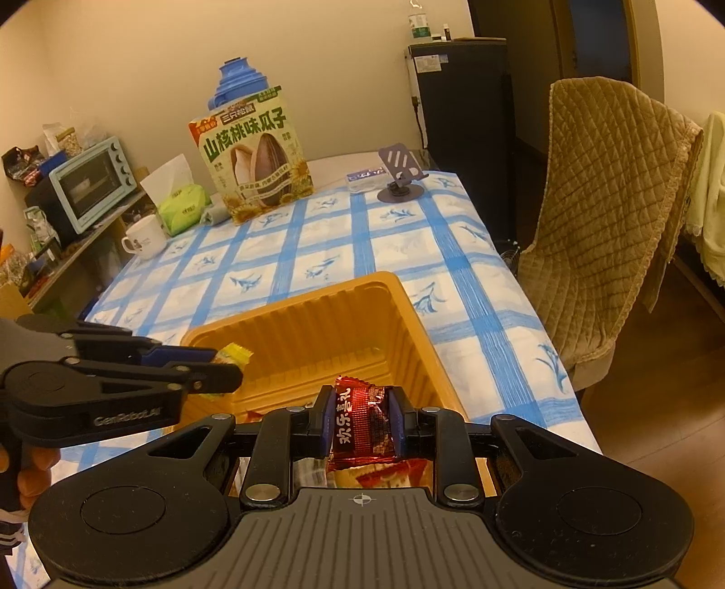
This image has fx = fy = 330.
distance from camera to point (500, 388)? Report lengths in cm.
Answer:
About 26.5 centimeters from the camera.
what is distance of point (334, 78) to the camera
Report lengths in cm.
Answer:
Depth: 103.8 centimeters.
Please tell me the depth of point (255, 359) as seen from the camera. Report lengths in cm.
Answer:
The camera is 31.8 centimeters from point (255, 359).
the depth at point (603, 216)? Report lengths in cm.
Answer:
Around 58.2 centimeters.
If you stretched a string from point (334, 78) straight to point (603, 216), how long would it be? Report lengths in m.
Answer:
Roughly 1.017 meters in a straight line.
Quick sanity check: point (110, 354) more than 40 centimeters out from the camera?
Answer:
no
